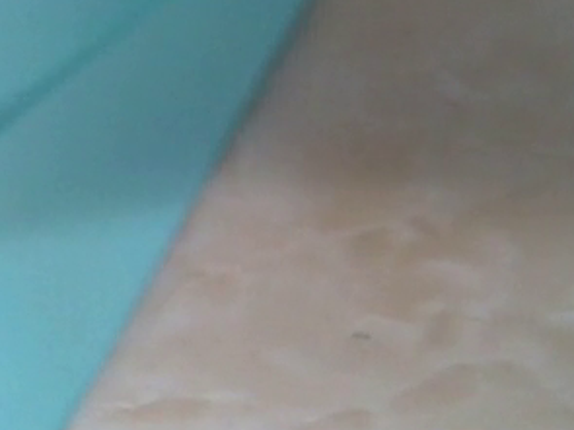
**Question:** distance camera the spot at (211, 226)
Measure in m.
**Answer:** That's 0.171 m.

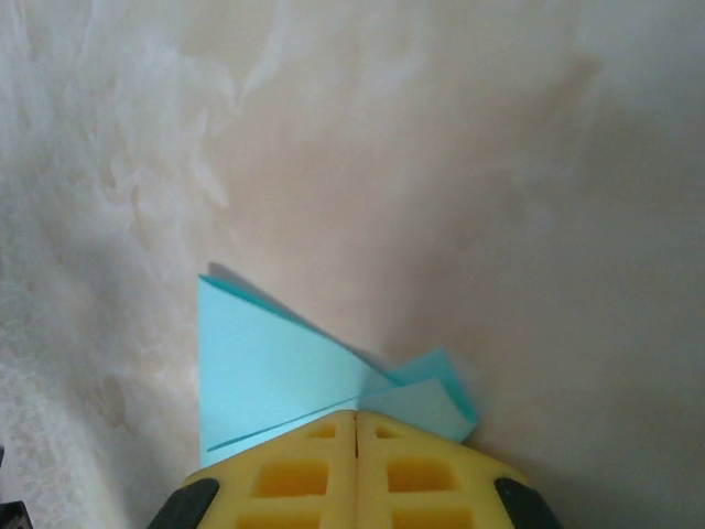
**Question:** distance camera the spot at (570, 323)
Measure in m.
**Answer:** That's 0.062 m.

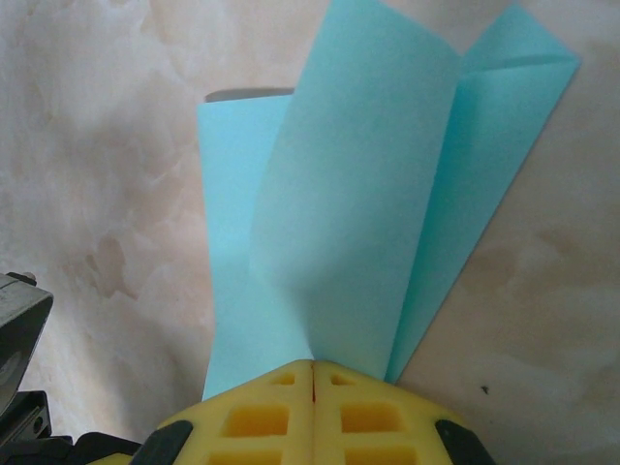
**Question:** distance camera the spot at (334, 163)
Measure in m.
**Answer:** That's 0.078 m.

